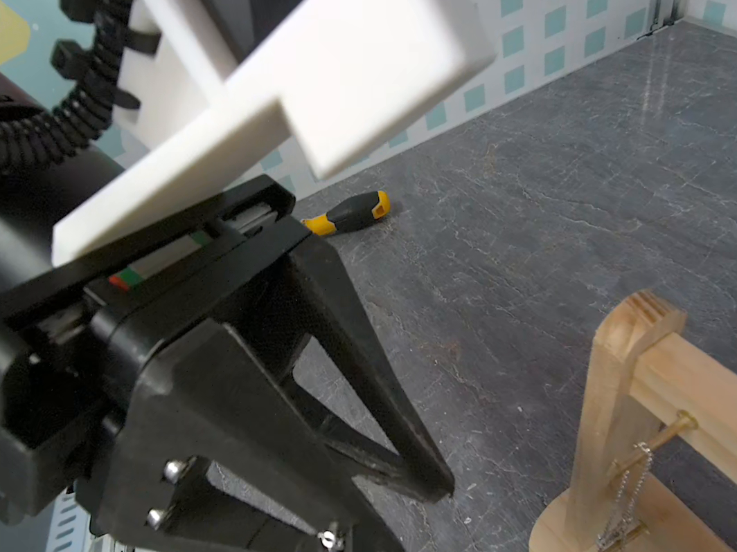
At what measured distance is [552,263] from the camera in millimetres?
444

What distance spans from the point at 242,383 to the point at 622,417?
5.80 inches

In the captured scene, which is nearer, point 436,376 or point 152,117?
point 152,117

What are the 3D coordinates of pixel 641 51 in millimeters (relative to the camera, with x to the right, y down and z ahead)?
(341, -262, 642)

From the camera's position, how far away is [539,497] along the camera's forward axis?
312 mm

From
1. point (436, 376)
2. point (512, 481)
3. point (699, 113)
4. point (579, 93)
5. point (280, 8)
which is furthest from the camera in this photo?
point (579, 93)

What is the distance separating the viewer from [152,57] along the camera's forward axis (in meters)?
0.10

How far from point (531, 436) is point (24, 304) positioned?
1.075 feet

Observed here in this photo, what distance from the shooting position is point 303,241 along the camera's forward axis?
14.9 centimetres

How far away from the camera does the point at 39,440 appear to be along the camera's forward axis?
0.09 metres

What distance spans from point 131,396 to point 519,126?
1.946 feet

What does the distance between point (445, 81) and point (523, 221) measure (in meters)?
0.44

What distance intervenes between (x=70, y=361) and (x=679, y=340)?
0.18m

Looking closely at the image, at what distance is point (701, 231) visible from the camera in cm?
42.5

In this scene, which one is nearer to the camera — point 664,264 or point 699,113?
point 664,264

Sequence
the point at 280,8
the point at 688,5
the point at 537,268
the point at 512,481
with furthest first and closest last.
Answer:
the point at 688,5, the point at 537,268, the point at 512,481, the point at 280,8

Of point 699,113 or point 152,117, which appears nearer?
point 152,117

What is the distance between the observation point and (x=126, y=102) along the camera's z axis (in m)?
0.11

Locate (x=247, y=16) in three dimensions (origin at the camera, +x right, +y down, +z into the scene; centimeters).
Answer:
(-2.2, -4.2, 8.3)

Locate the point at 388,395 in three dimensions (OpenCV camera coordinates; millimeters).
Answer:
(6, 35, 145)

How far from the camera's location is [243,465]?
10.4 centimetres

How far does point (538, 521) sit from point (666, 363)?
0.18m

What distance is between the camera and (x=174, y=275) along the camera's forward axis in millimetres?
111
